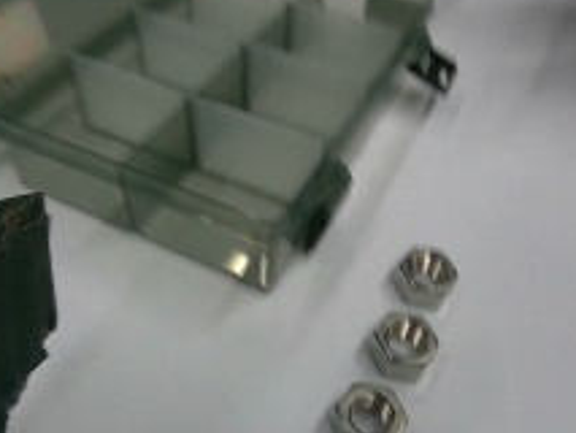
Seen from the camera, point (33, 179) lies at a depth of 25 cm.
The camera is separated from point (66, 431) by 19 cm.
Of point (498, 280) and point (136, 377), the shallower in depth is point (136, 377).
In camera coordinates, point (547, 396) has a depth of 21 cm.
